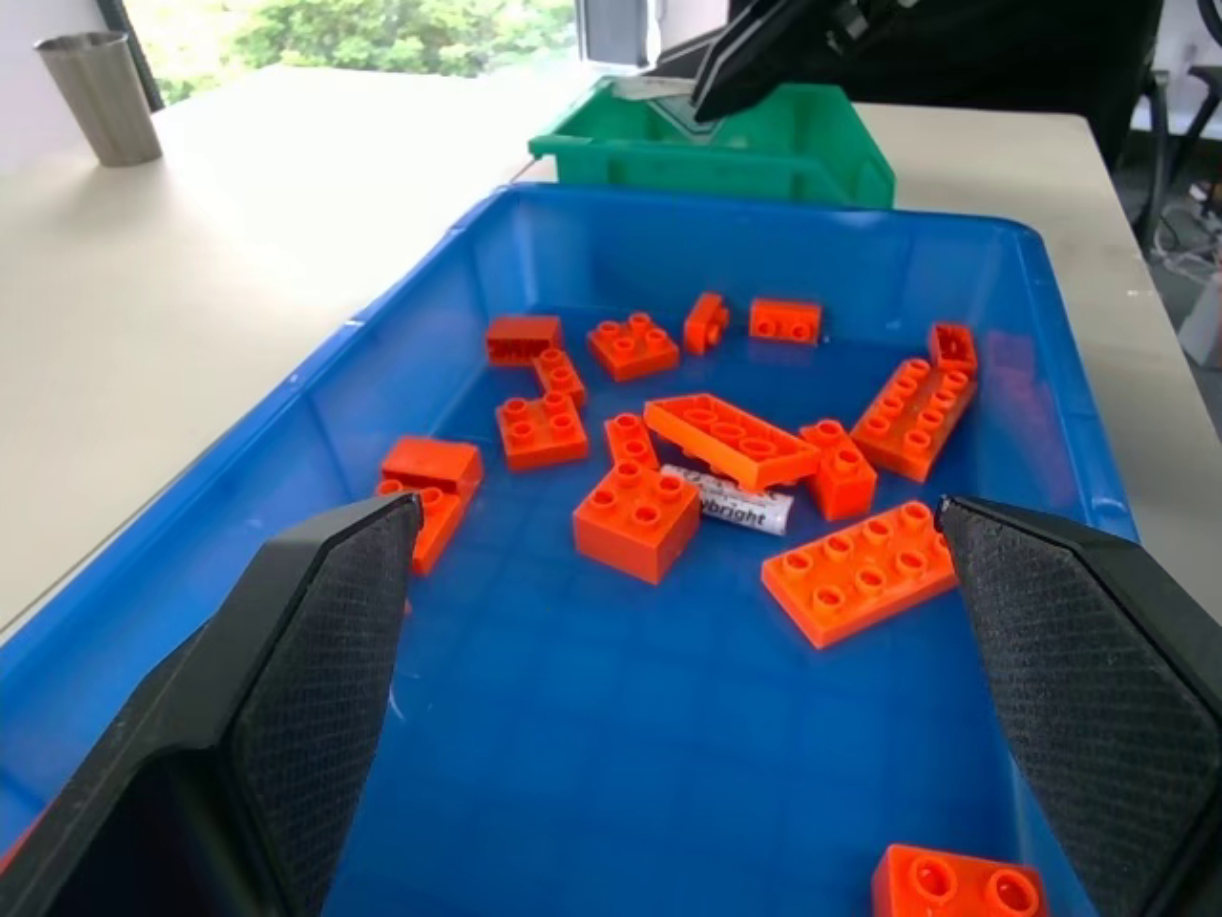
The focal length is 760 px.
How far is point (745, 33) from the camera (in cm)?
34.4
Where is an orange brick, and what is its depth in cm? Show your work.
Location: (875, 568)
Edge pixels: (840, 529), (880, 620)
Size in pixels = sqrt((880 - 840)^2 + (620 - 529)^2) = 99 px
Actual size: about 2.9 cm
Distance = focal length * actual size / size in pixels = 760 * 2.9 / 99 = 22.3 cm
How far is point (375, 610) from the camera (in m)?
0.085
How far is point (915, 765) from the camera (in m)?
0.188
